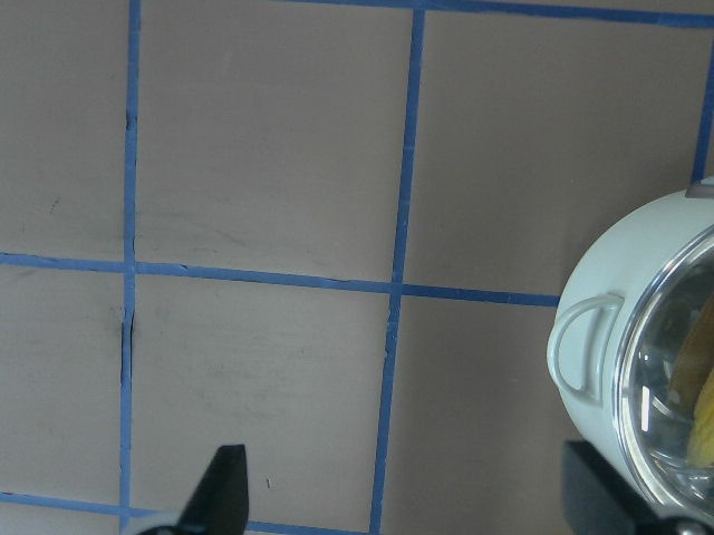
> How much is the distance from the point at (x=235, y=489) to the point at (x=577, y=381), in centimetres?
approx 27.8 cm
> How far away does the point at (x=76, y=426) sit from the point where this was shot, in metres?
0.485 m, roughly.
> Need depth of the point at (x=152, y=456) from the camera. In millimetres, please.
Around 484 mm.
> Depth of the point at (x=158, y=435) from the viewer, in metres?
Roughly 0.482 m from the viewpoint.
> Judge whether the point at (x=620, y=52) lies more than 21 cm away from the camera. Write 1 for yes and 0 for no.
1
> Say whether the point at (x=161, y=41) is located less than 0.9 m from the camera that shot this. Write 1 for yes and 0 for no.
1
